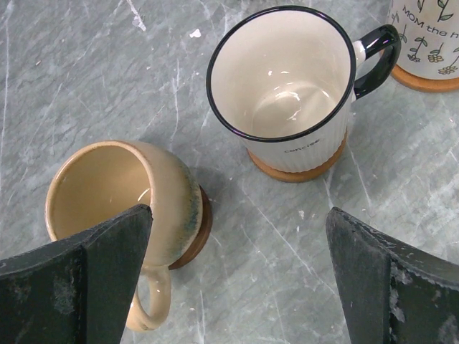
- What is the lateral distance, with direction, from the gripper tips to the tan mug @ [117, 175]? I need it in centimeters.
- About 10.2 centimeters to the left.
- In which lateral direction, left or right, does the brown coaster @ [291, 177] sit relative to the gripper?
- Easy: right.
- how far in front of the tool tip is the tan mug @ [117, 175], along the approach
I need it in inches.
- Around 3.0 inches forward.
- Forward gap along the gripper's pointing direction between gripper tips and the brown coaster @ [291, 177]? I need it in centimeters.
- The brown coaster @ [291, 177] is 8.4 centimeters ahead.
